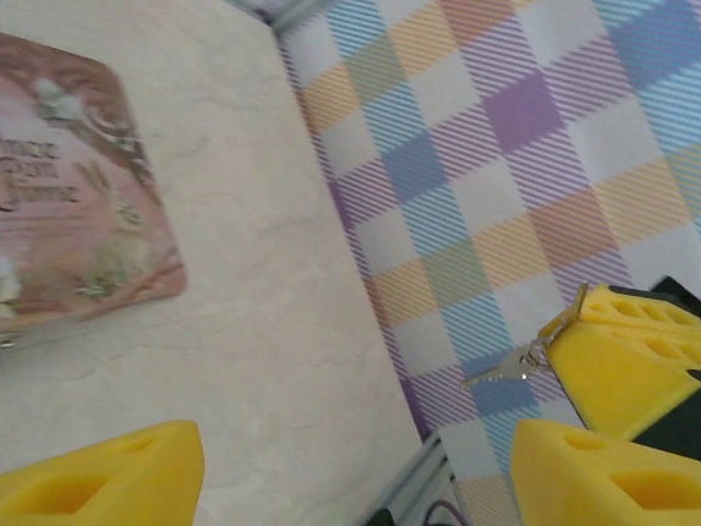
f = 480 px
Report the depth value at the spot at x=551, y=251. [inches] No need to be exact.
~26 in
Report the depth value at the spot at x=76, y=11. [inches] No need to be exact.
~18 in
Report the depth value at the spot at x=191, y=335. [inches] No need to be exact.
~17 in
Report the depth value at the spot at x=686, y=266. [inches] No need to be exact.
~23 in
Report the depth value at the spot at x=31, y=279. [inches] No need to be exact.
~10 in
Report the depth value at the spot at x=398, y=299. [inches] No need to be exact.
~31 in
